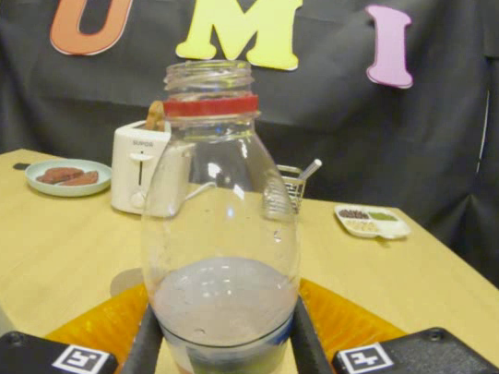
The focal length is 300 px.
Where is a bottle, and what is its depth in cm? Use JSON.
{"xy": [220, 259], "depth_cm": 9.3}
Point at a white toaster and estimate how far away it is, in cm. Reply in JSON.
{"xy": [138, 143], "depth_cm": 48.5}
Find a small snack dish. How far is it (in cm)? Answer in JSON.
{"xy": [368, 222], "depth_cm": 57.2}
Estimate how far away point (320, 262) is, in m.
0.43
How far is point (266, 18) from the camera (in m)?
0.76
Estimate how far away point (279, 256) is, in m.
0.10
